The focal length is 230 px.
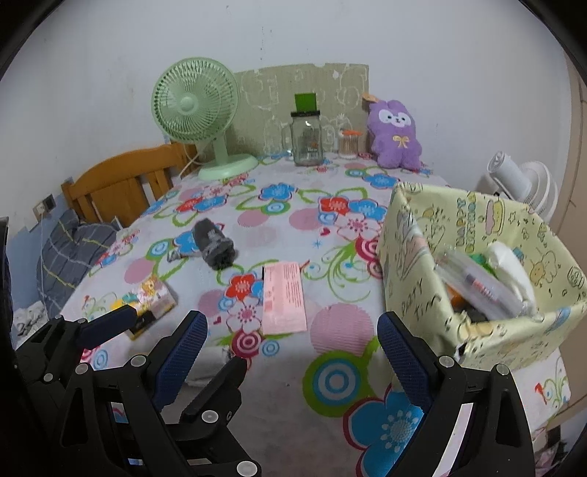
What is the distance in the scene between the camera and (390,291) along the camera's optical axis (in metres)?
0.170

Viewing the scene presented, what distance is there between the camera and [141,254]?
1.023ft

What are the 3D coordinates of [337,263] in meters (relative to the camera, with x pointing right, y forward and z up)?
(0.052, 0.256, -0.013)

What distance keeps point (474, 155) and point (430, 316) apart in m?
0.808

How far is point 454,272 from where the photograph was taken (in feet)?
0.520

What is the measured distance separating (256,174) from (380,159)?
1.008 ft

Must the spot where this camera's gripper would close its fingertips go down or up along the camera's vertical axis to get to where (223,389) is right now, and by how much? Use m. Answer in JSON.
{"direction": "down", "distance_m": 0.027}

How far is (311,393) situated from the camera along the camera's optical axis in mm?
147

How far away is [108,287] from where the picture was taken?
256 millimetres

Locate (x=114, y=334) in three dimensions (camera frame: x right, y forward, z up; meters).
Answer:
(-0.132, 0.121, -0.061)

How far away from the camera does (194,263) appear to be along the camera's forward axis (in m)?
0.282

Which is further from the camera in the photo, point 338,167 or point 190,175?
point 190,175

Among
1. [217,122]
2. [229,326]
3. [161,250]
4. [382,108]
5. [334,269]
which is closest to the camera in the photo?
[229,326]

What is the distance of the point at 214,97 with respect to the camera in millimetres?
373

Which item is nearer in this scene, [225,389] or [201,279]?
[225,389]

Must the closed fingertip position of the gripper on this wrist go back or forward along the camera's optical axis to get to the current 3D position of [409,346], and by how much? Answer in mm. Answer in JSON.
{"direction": "back", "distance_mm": 50}

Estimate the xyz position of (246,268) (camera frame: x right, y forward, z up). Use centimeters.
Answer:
(-5.4, 26.5, -2.0)

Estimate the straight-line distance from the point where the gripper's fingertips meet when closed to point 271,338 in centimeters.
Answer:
7.5

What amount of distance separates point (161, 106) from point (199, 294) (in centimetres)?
44.6

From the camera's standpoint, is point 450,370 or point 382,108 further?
point 382,108

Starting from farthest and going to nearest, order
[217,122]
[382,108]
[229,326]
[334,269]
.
[382,108]
[217,122]
[334,269]
[229,326]

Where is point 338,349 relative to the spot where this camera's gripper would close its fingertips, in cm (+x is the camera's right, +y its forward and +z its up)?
(3.8, 4.5, -4.5)

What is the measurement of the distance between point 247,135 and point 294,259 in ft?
1.749

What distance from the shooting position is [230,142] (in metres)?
0.644

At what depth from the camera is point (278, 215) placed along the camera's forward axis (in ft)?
1.155

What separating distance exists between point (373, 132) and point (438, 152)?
0.892ft

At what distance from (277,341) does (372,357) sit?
0.083m
